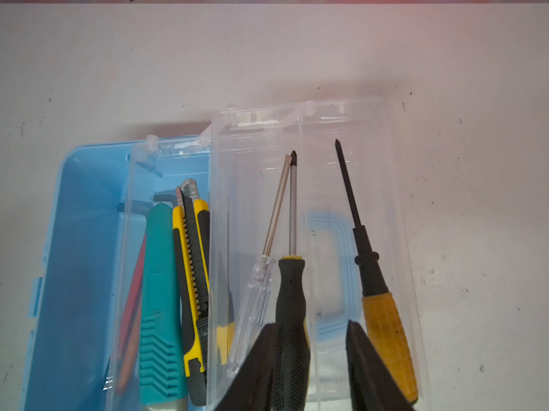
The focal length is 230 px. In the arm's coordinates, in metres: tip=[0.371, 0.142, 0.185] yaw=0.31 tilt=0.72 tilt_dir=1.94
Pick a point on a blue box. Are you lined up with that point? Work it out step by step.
Blue box: at (81, 249)
Where the gripper would land, going straight down: (309, 313)
Gap right in the image ≈ -0.239 m
Gap up in the image ≈ 0.044 m
Image right, in the arm's axes = (cos(yaw), sin(yaw)) = (cos(0.31), sin(0.31)) = (0.952, 0.305)
Image up, in the arm's axes = (-sin(yaw), cos(yaw)) = (-0.305, 0.952)
Move = gap right × image right + gap up × image up = -0.239 × (0.952, 0.305) + 0.044 × (-0.305, 0.952) = (-0.241, -0.031) m
Target = tip + move = (0.371, 0.142) + (-0.241, -0.031) = (0.130, 0.111) m
Distance to move = √((-0.241)² + (-0.031)²) = 0.243 m
Lined up (within 0.02 m)? 0.243 ≥ 0.02, so no
